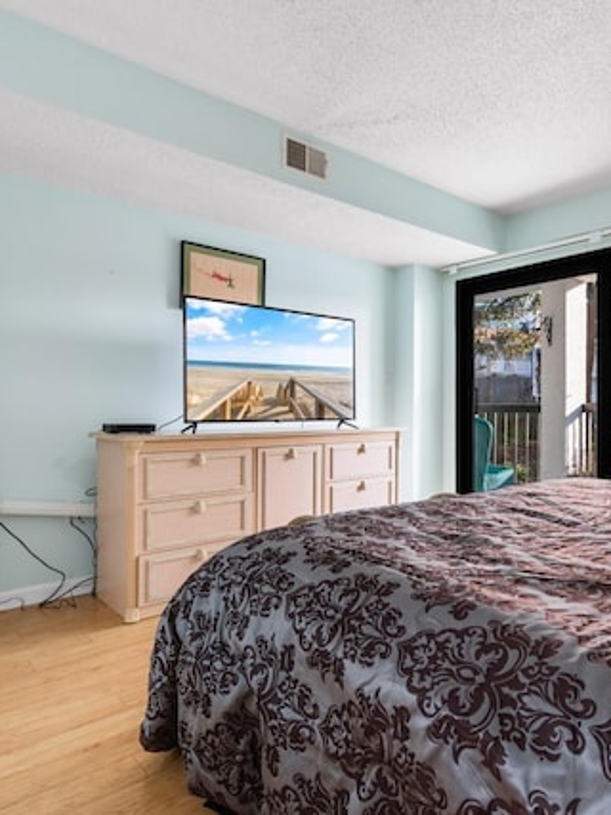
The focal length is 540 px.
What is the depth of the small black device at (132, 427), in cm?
281.6
